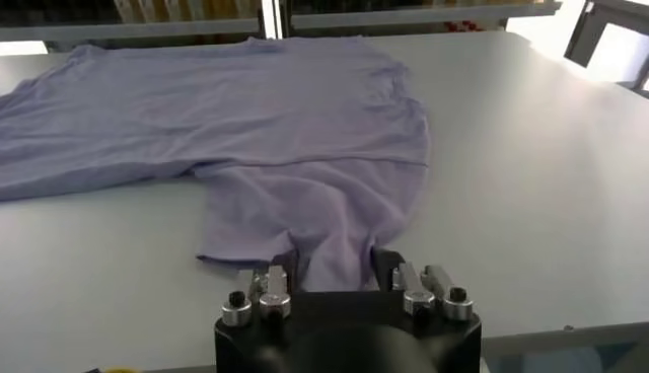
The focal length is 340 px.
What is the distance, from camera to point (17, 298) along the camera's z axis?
23.0 centimetres

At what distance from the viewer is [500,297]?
223mm

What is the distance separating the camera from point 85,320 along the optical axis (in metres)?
0.22

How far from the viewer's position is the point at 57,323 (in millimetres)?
217

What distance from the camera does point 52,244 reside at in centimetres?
26.5

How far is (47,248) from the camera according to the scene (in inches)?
10.32
